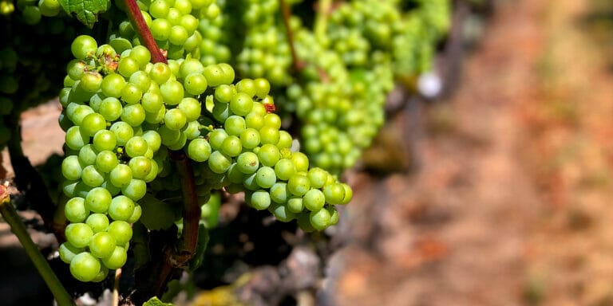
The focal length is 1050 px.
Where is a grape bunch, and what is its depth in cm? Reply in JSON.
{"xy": [160, 126], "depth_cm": 58.8}
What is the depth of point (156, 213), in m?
0.634
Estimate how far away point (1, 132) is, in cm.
73.2
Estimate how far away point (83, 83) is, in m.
0.576
